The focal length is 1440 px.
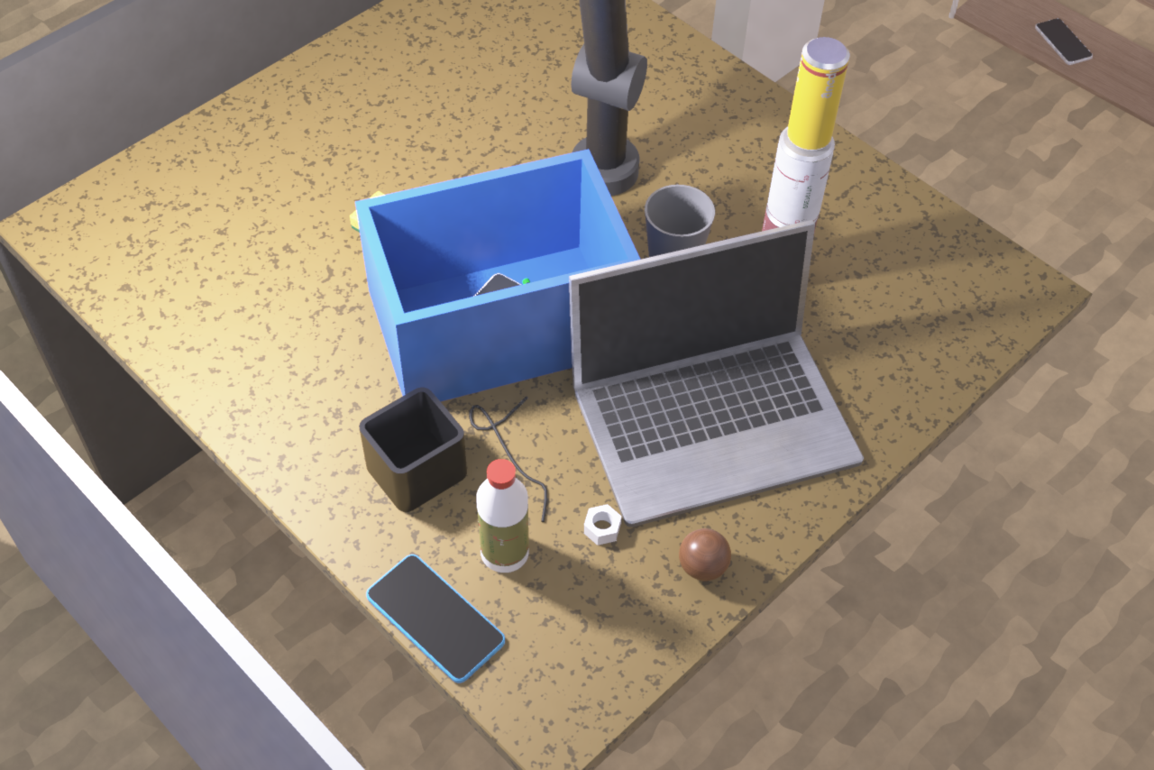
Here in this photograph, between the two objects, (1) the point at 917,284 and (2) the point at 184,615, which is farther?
(1) the point at 917,284

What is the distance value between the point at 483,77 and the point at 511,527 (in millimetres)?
832

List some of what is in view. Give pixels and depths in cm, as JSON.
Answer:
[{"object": "laptop", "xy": [704, 375], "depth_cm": 180.0}, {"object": "nut", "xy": [601, 534], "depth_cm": 165.5}]

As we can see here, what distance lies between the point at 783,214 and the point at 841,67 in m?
0.23

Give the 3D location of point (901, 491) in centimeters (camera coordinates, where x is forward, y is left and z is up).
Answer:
(258.3, -58.2, -19.2)

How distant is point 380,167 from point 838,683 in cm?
111.8

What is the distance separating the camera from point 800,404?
69.95 inches

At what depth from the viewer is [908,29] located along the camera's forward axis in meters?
3.32

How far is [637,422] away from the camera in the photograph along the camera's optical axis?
1.76 metres

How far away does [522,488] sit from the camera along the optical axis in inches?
61.31

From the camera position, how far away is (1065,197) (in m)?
3.02

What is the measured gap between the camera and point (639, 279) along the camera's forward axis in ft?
5.52

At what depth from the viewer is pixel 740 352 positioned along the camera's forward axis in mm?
1824

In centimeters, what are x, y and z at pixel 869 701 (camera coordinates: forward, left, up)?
(234.6, -47.7, -51.6)

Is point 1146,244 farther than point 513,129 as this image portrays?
Yes

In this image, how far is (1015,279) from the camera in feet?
6.30

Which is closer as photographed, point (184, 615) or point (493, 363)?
point (184, 615)

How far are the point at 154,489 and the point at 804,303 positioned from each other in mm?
1314
